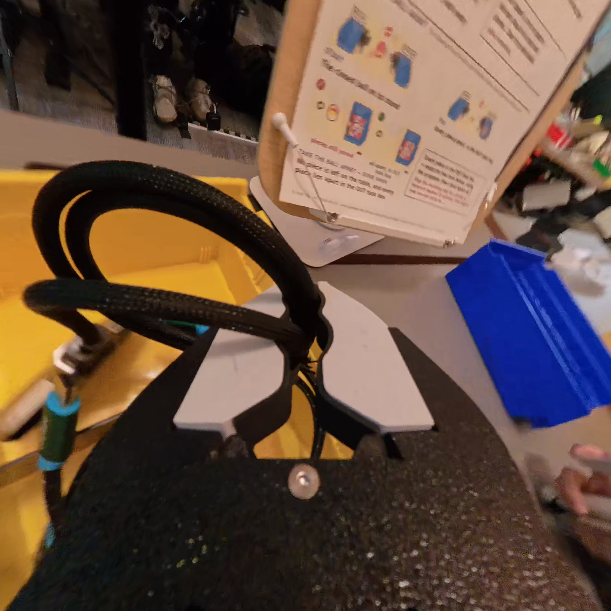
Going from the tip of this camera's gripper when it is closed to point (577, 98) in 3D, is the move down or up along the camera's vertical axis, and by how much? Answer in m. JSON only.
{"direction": "up", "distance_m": 3.675}

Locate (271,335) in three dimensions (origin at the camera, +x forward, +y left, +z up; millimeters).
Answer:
(85, 11, -10)

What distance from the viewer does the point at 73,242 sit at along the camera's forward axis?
0.302ft

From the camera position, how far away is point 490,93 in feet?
0.829

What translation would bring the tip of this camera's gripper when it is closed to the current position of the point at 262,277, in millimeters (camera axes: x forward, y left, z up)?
(92, 39, 15)

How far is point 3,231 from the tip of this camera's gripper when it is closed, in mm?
189

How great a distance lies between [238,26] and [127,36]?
2.558 m

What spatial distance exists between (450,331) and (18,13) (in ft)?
6.139

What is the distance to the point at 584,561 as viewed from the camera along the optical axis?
1.124ft

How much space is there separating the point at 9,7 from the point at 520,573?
5.673 ft

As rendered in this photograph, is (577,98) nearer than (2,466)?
No

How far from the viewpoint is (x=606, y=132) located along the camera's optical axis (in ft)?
7.905

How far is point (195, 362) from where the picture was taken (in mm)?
79

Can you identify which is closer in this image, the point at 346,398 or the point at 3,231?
the point at 346,398

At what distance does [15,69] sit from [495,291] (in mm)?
1894

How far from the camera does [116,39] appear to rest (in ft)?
1.267

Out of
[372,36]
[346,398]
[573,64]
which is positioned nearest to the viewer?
[346,398]

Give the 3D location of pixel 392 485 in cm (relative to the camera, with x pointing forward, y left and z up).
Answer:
(4.9, -1.6, -3.4)

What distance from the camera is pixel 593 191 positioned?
3472 mm

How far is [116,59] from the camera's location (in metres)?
0.408

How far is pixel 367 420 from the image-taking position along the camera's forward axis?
6.4 centimetres

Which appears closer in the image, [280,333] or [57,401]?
[280,333]

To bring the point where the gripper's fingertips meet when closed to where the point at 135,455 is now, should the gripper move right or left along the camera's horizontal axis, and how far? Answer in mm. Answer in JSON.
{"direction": "left", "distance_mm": 37}

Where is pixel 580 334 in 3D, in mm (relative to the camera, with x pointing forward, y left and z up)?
(477, -513, -54)

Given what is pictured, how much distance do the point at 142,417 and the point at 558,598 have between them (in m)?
0.084

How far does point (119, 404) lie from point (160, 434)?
0.182 m

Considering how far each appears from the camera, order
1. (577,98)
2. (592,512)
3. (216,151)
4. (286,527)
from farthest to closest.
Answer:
(577,98) > (216,151) > (592,512) > (286,527)
